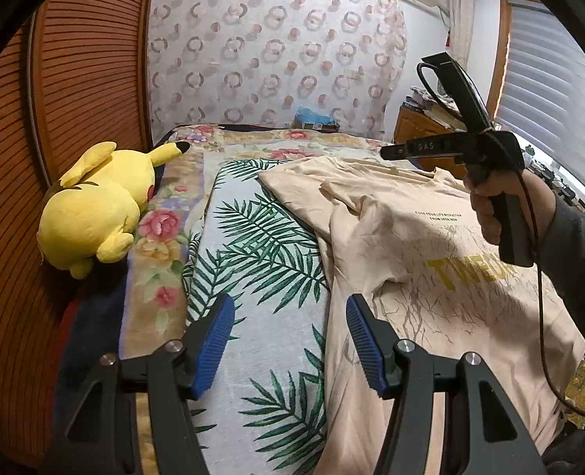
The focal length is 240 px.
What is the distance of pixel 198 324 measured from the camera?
0.089 m

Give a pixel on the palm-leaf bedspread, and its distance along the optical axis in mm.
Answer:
[262,259], 218 mm

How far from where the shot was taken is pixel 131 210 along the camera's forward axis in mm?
441

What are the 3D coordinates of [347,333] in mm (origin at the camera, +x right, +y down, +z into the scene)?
(39, 68, 158)

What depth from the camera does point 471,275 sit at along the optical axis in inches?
8.74

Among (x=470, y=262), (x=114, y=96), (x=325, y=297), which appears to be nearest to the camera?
(x=325, y=297)

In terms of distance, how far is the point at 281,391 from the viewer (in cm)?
13.1

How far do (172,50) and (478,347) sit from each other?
2.267m

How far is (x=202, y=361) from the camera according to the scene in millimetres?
72

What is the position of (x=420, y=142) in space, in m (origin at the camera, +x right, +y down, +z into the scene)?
(0.116, -0.086, 0.183)

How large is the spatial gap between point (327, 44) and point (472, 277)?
2100 millimetres

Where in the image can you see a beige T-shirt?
(411,251)

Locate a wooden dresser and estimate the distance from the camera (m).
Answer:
(419,130), 1.786 m

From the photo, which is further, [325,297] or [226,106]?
[226,106]

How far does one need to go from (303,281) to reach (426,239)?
6.59 inches

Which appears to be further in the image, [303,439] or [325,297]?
[325,297]

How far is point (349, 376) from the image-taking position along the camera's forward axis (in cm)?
13.5

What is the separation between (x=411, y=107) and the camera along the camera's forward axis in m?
1.841

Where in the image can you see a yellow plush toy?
(94,207)

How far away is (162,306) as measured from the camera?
402 mm

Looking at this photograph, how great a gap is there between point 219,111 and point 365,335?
210.7 cm

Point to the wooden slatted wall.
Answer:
(17,172)
